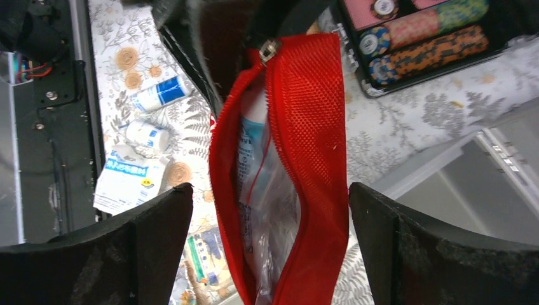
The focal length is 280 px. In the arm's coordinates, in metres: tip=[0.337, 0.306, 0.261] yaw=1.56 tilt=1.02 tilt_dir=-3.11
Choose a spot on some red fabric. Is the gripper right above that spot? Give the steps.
Red fabric: at (304, 73)
Where the gripper would land: (270, 189)
Error right in the image ≈ 0.017 m
Error up in the image ≈ 0.040 m
Image right, in the arm's axes = (cos(yaw), sin(yaw)) = (cos(1.56), sin(1.56)) = (0.011, 1.000)
Image up, in the arm's axes = (-sin(yaw), cos(yaw)) = (-1.000, 0.011)
Move = error right × image right + error up × image up = 0.017 × (0.011, 1.000) + 0.040 × (-1.000, 0.011) = (-0.040, 0.017) m
Goal = tip + move = (0.337, 0.306) + (-0.040, 0.017) = (0.297, 0.323) m
Distance to move = √((-0.040)² + 0.017²) = 0.043 m
Lined up (within 0.02 m)? 0.043 ≥ 0.02, so no
